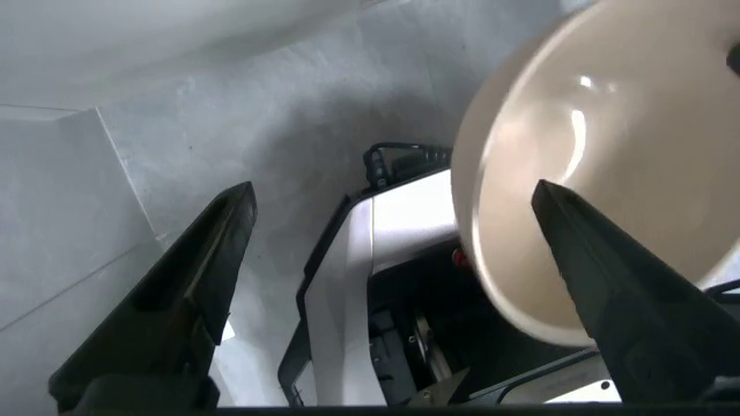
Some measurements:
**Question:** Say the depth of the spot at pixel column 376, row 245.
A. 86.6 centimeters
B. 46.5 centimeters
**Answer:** B. 46.5 centimeters

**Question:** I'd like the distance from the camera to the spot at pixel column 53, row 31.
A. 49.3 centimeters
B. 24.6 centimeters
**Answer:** B. 24.6 centimeters

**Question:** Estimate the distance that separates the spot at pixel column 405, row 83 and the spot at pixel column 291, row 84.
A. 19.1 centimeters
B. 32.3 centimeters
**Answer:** A. 19.1 centimeters

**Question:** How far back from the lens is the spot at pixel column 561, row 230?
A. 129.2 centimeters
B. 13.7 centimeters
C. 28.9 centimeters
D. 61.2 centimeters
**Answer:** B. 13.7 centimeters

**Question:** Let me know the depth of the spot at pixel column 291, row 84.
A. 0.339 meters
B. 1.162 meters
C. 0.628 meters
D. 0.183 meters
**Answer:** C. 0.628 meters

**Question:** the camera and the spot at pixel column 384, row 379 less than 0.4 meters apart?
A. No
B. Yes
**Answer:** A. No

